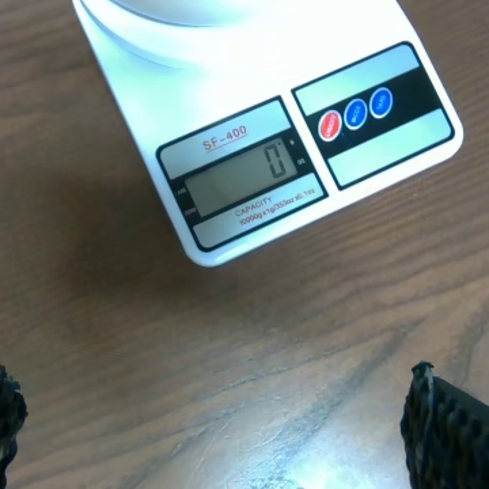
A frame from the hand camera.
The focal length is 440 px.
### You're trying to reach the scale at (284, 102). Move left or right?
Right, no doubt.

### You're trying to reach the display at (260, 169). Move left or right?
Right, no doubt.

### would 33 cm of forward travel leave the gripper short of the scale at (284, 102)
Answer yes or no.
No.

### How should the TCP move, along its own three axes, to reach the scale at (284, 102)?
The gripper should go 0.033 m to the right, 0.040 m up and 0.154 m forward.

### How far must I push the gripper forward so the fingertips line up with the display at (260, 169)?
About 0.136 m along the axis.

